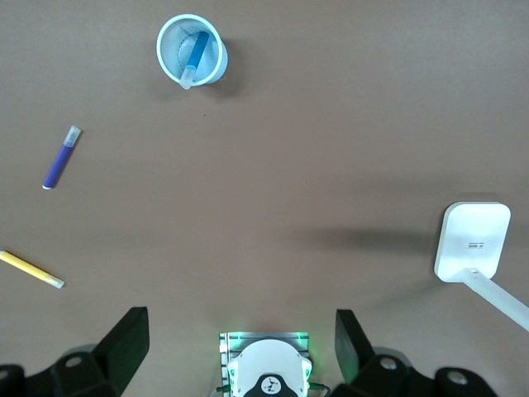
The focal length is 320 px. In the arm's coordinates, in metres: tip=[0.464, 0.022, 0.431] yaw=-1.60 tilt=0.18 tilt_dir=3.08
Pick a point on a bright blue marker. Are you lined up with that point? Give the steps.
Bright blue marker: pixel (188, 74)
Going straight down, the gripper lands at: (259, 163)
Gap right in the image: about -0.096 m
Gap up in the image: about 0.145 m
Image right, in the arm's axes = (cos(yaw), sin(yaw)) = (cos(-1.60), sin(-1.60)) = (-0.029, -1.000)
Image up, in the arm's axes = (-sin(yaw), cos(yaw)) = (1.000, -0.029)
Move = gap right * image right + gap up * image up = -0.096 * (-0.029, -1.000) + 0.145 * (1.000, -0.029) = (0.148, 0.092) m
Goal = tip + move = (0.464, 0.022) + (0.148, 0.092) = (0.612, 0.114) m
Distance to move = sqrt(0.148^2 + 0.092^2) = 0.174 m
Lined up (within 0.02 m)? 0.174 >= 0.02, so no
